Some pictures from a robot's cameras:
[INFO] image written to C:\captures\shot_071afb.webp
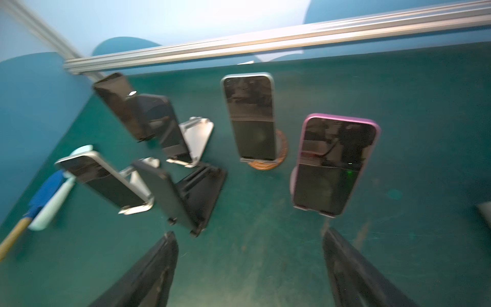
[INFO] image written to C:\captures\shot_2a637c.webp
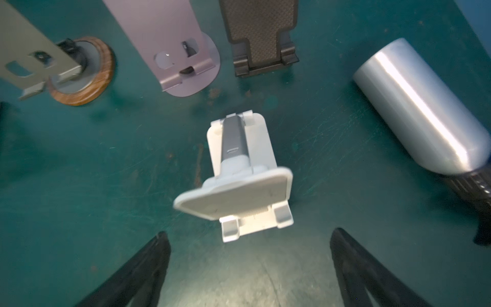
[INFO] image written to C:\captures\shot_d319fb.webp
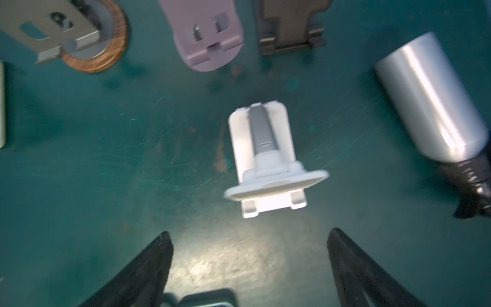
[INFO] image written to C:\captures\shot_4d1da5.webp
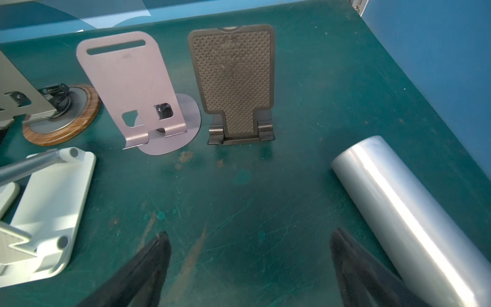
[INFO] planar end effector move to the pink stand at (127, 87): Left by 9.9 centimetres; up by 6.0 centimetres
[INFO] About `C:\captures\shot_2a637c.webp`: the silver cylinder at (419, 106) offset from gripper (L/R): Right by 14.8 centimetres
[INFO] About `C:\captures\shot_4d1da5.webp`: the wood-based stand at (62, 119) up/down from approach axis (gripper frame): Up by 1.2 centimetres
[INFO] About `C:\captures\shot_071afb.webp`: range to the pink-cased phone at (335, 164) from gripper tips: 15.4 centimetres
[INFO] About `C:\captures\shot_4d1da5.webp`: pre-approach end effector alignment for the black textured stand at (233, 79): Left by 0.9 centimetres; up by 6.5 centimetres
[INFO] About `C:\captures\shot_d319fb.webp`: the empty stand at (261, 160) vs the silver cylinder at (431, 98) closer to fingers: The empty stand
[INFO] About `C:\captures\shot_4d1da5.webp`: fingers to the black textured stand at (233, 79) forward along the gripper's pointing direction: 9.4 centimetres
